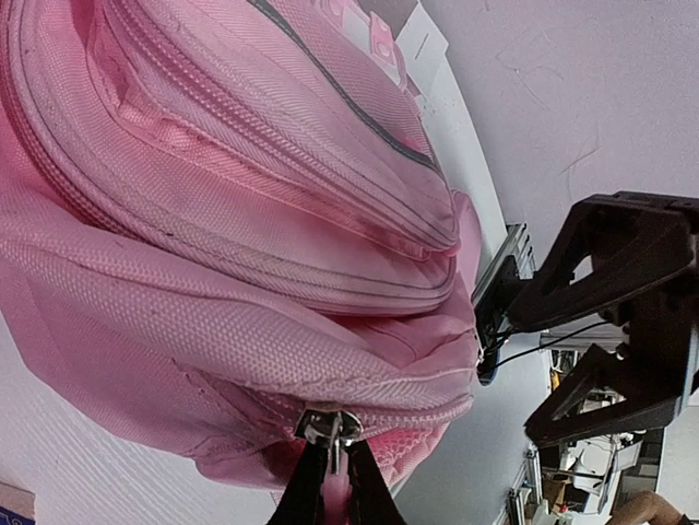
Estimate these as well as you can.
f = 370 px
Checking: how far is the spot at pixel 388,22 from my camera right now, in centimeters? 42.0 centimeters.
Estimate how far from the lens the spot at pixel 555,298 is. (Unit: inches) 4.9 inches.
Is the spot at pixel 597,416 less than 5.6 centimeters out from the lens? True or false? False.
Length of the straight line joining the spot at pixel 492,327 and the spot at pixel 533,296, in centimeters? 48.7 centimeters.
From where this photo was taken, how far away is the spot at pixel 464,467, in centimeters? 53.6 centimeters.
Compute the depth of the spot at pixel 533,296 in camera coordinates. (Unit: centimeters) 13.2 centimeters.
